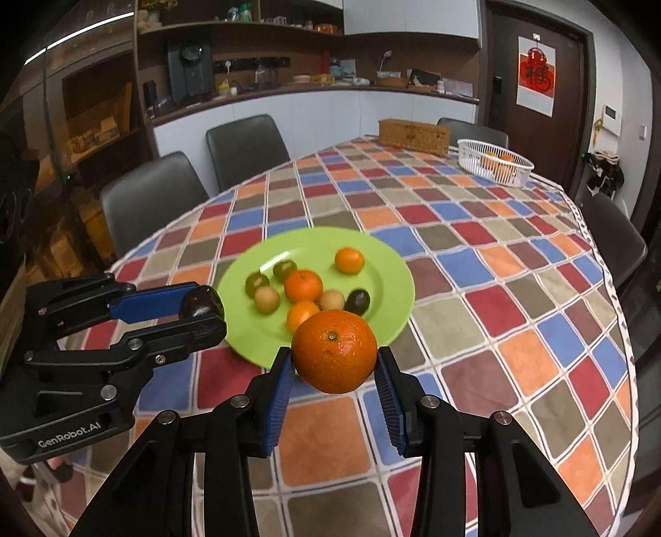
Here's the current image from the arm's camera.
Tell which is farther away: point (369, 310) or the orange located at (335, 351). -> Point (369, 310) is further away.
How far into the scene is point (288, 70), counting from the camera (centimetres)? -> Maybe 139.8 centimetres.
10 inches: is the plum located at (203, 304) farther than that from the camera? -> No.
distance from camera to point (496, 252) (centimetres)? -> Maybe 33.9 centimetres.
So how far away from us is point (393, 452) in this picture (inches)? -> That's 6.4 inches.
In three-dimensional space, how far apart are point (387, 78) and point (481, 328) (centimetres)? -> Just about 205.6 centimetres.
